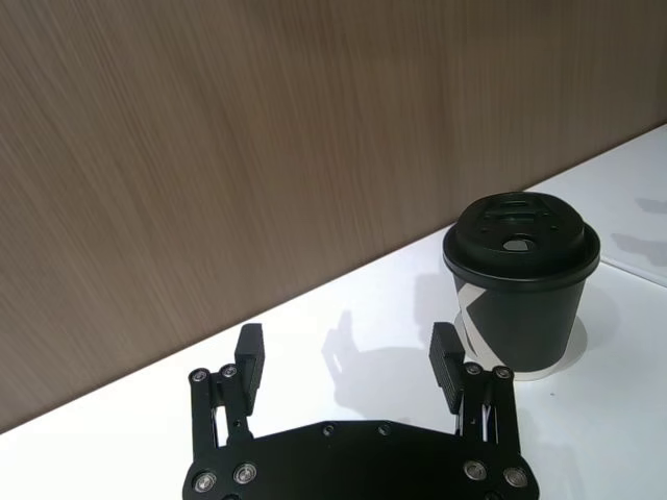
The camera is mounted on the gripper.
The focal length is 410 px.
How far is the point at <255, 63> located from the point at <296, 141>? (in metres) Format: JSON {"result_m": 0.072}
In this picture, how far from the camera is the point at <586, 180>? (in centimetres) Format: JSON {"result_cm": 51.2}
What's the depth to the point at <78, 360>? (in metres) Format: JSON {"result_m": 0.353}
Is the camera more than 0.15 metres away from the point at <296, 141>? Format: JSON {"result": true}
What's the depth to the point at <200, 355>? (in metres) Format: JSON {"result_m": 0.375}
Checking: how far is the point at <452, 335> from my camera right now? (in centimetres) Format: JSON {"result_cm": 16.5}
